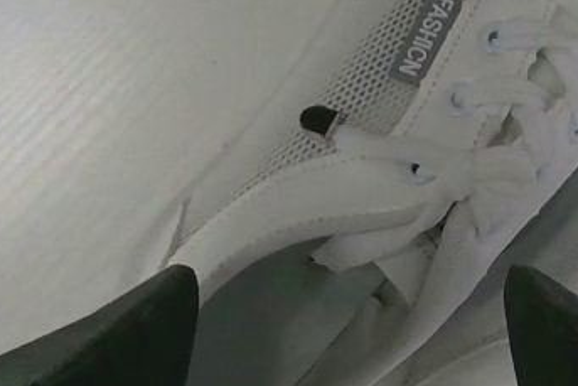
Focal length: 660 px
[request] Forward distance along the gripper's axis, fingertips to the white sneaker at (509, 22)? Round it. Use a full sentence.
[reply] Looking down the gripper's axis, the fingertips are behind the white sneaker at (509, 22) by 6 cm.
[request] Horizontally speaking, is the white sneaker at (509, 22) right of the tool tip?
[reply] yes
